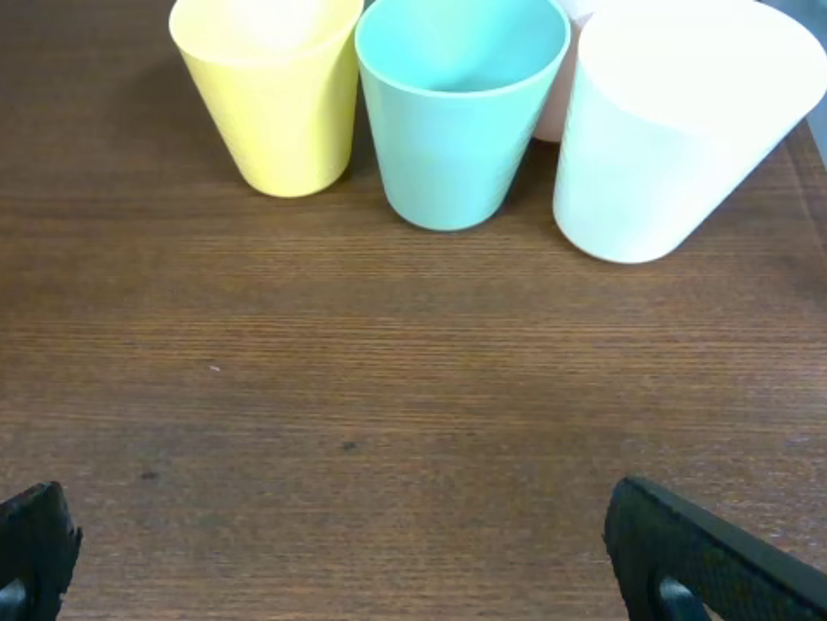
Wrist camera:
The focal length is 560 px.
In photo terms, if a rope tied to the white cup at <681, 119> is pulled rightwards, does the white cup at <681, 119> move toward the centre or away from the centre?
Answer:
away from the centre
To carry the teal cup at <462, 104> over to the white cup at <681, 119>, should the arm head toward the right side of the frame?
Answer:
yes
If I exchange the positions of the yellow cup at <271, 87> and the teal cup at <462, 104>, which way does the yellow cup at <271, 87> travel in this photo, right or left?
Answer:
right
